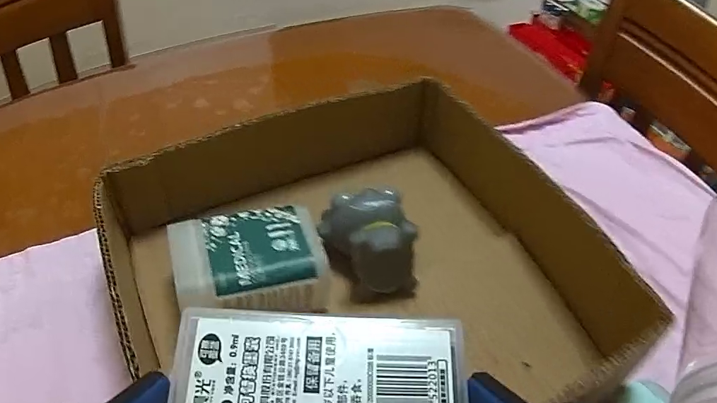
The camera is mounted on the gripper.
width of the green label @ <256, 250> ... 5.4 centimeters.
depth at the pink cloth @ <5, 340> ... 30.3 centimeters.
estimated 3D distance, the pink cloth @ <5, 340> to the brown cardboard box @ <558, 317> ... 35.5 centimeters.
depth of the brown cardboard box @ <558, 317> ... 29.7 centimeters.
